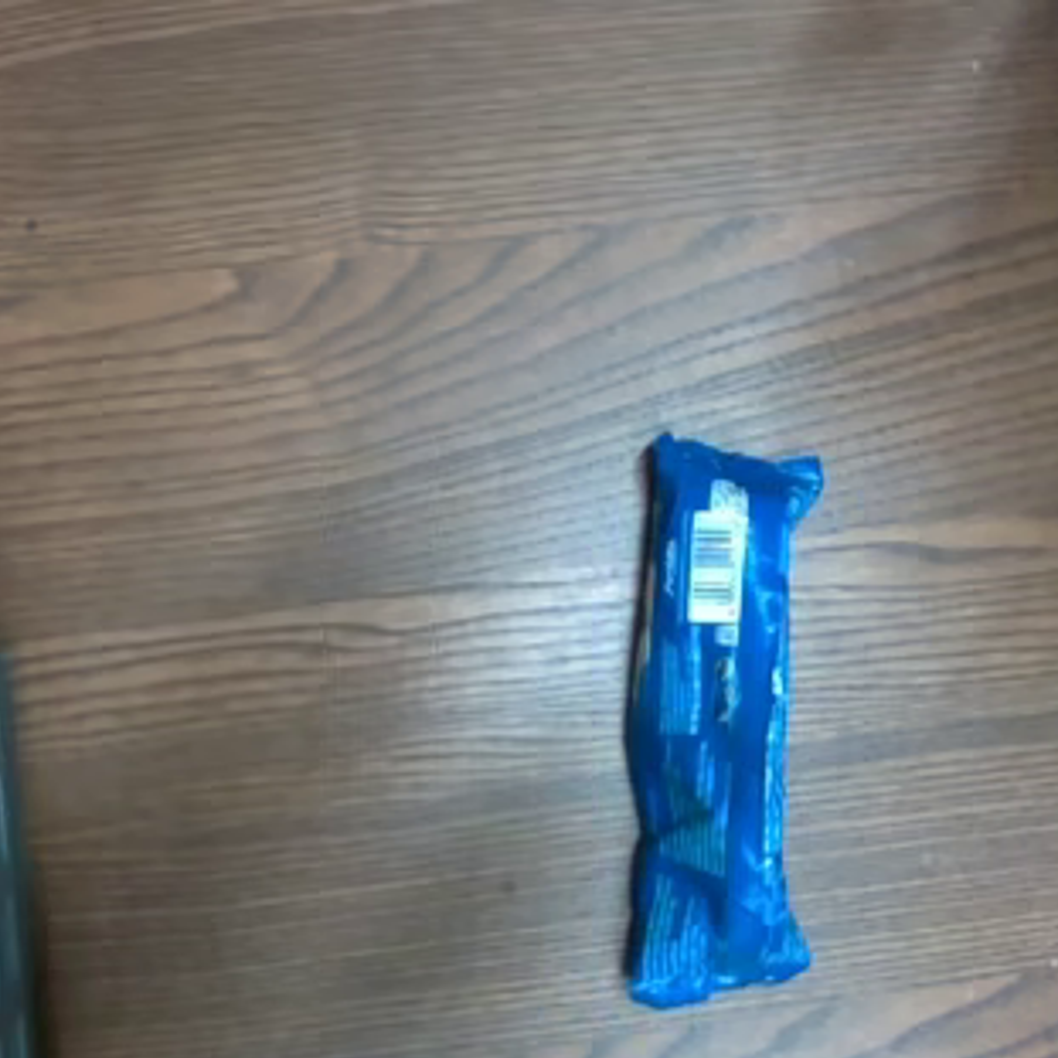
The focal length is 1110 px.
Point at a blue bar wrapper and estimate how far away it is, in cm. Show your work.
Location: (716, 937)
Edge pixels: (713, 990), (728, 452)
Apparent size = √((728 - 713)² + (990 - 452)²) = 538 px
Real size ≈ 18.1 cm
Distance = focal length · real size / apparent size = 1110 · 18.1 / 538 = 37.3 cm
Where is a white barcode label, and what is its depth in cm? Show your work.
Location: (716, 525)
Edge pixels: (711, 622), (720, 507)
Apparent size = √((720 - 711)² + (622 - 507)²) = 115 px
Real size ≈ 3.9 cm
Distance = focal length · real size / apparent size = 1110 · 3.9 / 115 = 37.6 cm
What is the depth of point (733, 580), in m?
0.368
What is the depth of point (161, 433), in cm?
38.8
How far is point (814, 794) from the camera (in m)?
0.392
